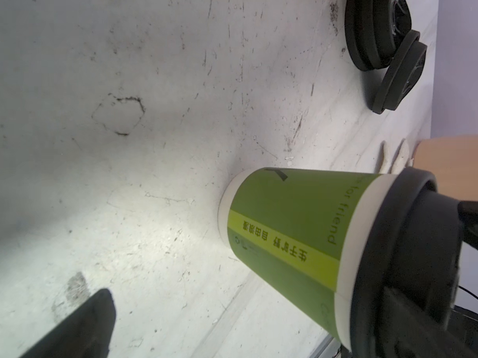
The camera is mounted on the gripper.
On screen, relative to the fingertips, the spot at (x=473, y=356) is lower.
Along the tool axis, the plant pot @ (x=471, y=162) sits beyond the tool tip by 26.8 cm.
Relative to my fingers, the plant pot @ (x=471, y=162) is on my right.
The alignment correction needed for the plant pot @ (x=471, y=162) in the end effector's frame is 32.3 cm right and 9.1 cm down.
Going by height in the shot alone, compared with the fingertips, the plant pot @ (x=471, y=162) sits higher.
